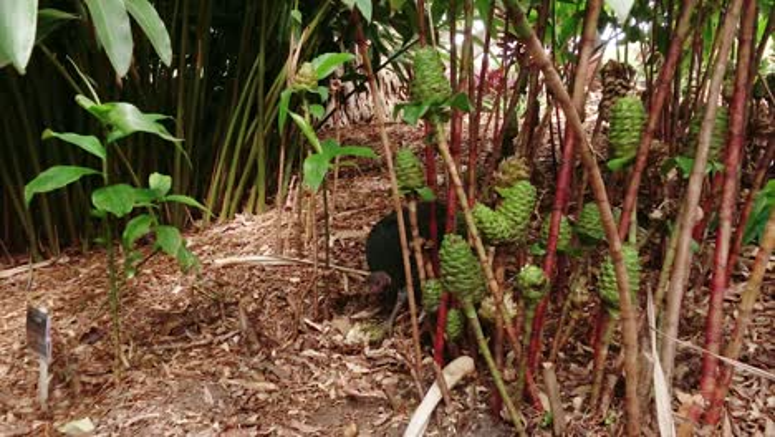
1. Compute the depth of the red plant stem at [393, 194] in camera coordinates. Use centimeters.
214.8 cm.
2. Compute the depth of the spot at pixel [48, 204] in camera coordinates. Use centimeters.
335.0 cm.
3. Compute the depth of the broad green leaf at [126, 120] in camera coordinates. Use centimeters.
218.6 cm.
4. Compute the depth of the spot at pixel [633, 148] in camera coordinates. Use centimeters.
190.5 cm.
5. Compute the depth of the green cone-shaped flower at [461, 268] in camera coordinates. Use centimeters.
201.0 cm.
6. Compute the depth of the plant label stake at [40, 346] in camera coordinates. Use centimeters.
234.2 cm.
